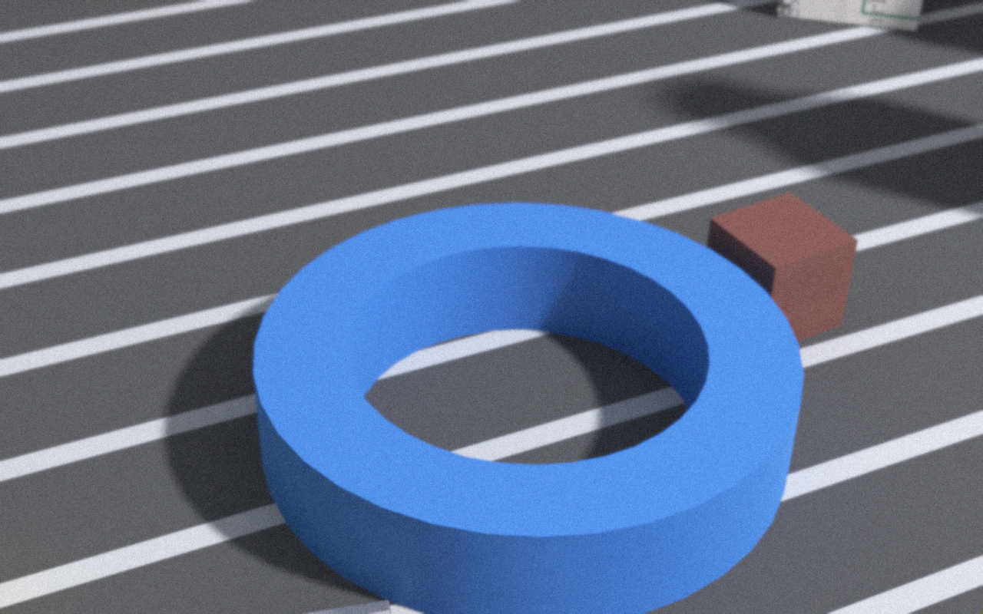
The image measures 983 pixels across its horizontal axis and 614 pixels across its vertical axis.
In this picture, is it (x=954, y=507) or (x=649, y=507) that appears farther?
(x=954, y=507)

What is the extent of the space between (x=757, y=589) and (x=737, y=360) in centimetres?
4.8

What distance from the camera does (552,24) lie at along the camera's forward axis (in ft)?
1.621

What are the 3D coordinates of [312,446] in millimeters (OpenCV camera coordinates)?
(-34, 27, 278)

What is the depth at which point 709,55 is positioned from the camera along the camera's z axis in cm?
47.6

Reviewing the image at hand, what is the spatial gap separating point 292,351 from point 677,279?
0.088 metres

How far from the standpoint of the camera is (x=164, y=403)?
325 mm

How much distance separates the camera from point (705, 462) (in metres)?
0.276

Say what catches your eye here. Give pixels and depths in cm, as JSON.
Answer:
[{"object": "block", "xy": [790, 259], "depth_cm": 33.3}]

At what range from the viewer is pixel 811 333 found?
350 mm

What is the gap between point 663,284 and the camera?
12.78 inches

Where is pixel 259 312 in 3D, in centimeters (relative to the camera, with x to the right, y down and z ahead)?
(-5.7, 0.1, 35.4)

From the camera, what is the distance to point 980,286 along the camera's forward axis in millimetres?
369

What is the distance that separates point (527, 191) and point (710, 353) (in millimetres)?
114

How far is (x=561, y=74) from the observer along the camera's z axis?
1.521ft

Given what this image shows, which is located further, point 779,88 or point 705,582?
point 779,88

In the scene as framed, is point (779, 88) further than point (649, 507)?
Yes

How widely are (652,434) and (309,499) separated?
0.082m
